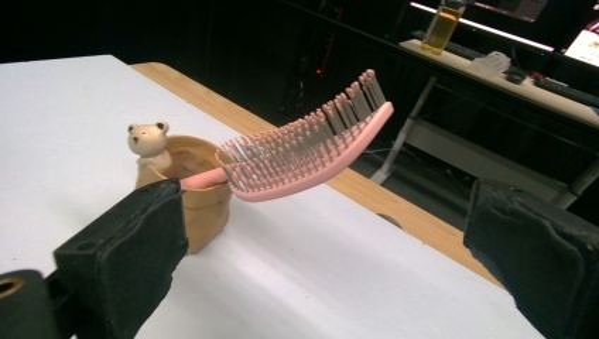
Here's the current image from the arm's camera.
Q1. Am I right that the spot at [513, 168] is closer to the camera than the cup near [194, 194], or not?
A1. No

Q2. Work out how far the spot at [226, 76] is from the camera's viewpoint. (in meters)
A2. 1.62 m

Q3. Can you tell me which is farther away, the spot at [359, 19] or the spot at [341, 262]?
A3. The spot at [359, 19]

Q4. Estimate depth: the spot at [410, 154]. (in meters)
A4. 2.03 m

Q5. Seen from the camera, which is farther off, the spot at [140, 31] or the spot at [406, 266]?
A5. The spot at [140, 31]

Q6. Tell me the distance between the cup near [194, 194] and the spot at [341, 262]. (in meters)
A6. 0.16 m

